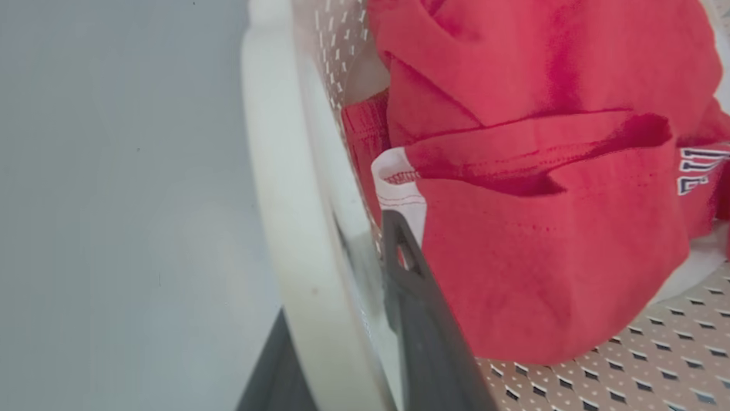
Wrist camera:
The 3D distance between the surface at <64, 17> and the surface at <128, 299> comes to 16 centimeters.
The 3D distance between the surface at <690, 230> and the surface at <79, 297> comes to 32 centimeters.
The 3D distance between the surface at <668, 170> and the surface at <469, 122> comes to 8 centimeters.
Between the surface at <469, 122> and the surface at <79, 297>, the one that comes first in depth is the surface at <469, 122>.
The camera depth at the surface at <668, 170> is 14 centimeters.
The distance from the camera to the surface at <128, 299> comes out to 21 centimeters.
